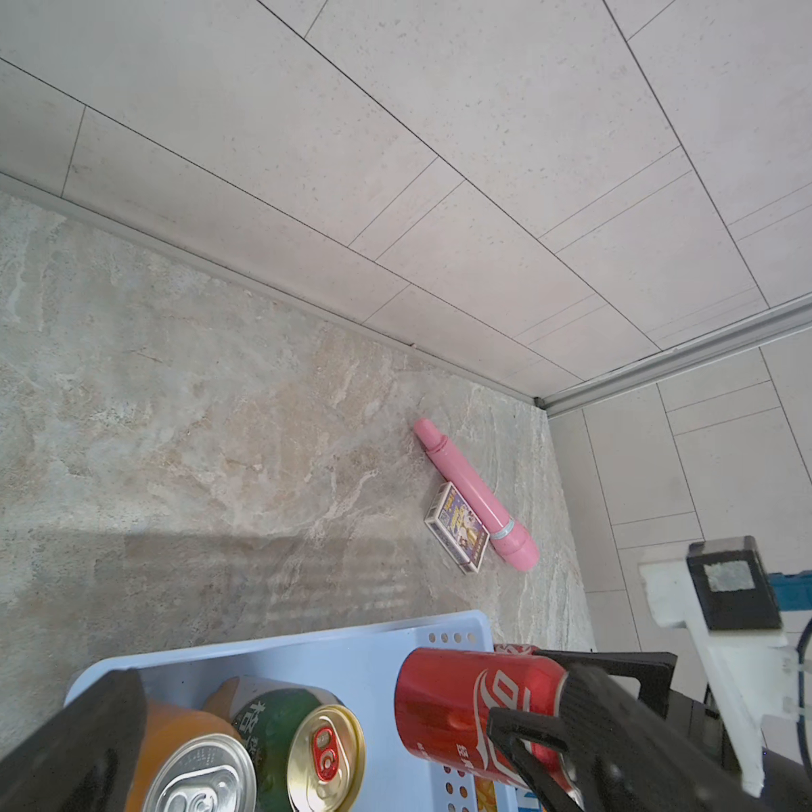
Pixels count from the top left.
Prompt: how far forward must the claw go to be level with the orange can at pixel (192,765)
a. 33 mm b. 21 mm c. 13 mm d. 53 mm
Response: d

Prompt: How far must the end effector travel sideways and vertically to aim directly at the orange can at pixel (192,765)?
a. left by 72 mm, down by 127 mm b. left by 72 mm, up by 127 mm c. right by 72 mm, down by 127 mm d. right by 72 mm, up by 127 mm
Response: a

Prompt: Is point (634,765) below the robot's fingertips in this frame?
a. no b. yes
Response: b

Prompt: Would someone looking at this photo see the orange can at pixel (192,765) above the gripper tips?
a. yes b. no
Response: b

